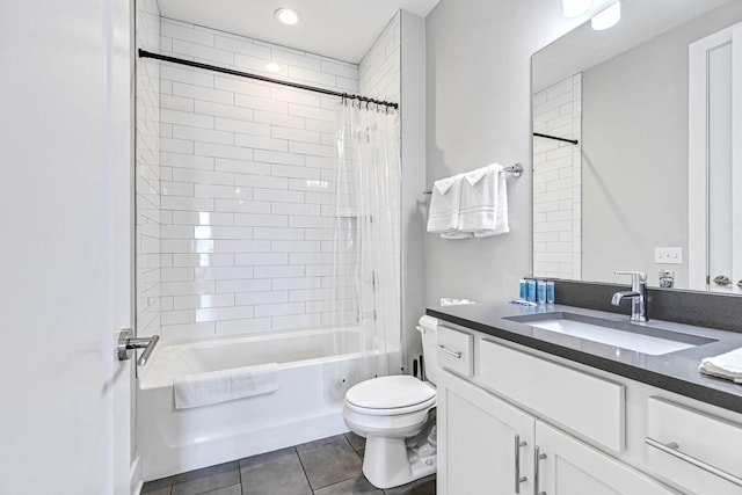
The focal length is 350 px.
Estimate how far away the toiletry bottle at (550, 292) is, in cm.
153.8
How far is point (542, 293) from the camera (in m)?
1.557
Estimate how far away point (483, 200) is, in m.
1.776
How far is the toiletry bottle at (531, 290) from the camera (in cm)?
158.6
